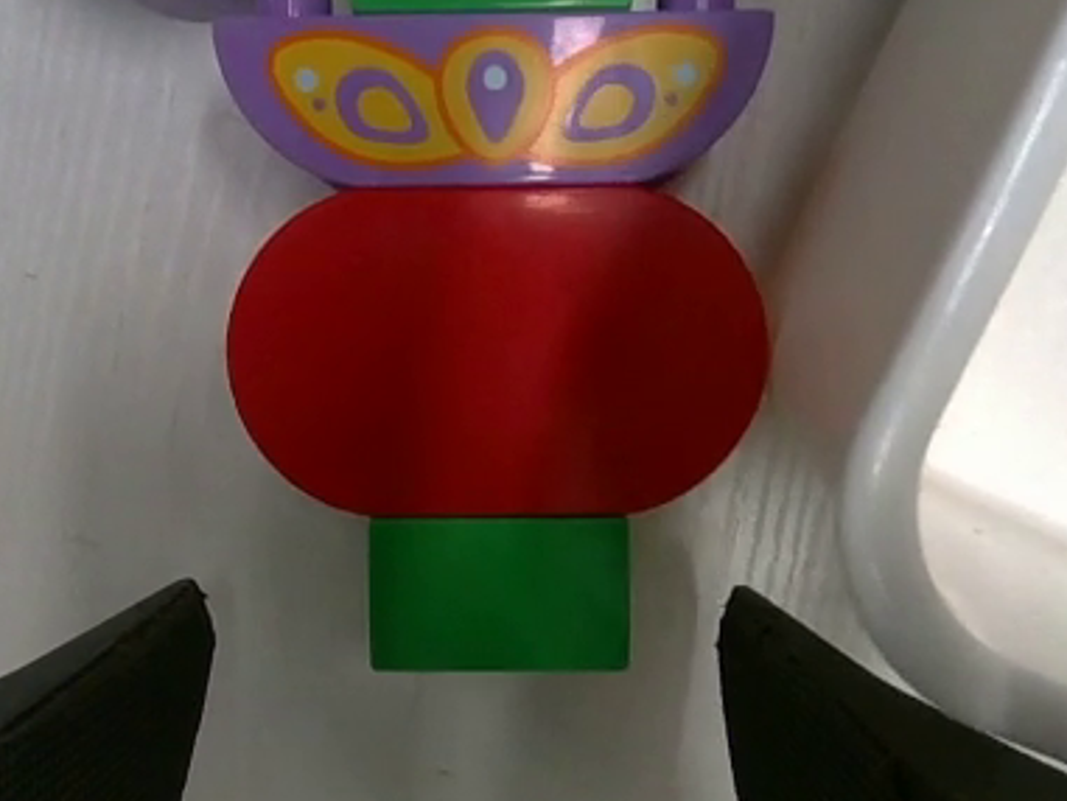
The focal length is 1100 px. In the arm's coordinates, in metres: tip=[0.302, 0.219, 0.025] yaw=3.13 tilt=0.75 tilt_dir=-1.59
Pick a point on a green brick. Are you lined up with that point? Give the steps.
Green brick: at (519, 597)
Going straight down, the gripper lands at: (458, 612)
Offset right in the picture ≈ 0.008 m
Offset up in the picture ≈ 0.006 m
Picture right, in the arm's axes = (cos(yaw), sin(yaw)) = (cos(3.13), sin(3.13)) = (-1.000, 0.012)
Picture up, in the arm's axes = (-sin(yaw), cos(yaw)) = (-0.012, -1.000)
Move = offset right · picture right + offset up · picture up = 0.008 · (-1.000, 0.012) + 0.006 · (-0.012, -1.000) = (-0.008, -0.006) m
New position = tip + move = (0.302, 0.219) + (-0.008, -0.006) = (0.294, 0.213) m
Length of the move = √((-0.008)² + (-0.006)²) = 0.010 m
Lined up (within 0.02 m)? 0.010 < 0.02, so yes
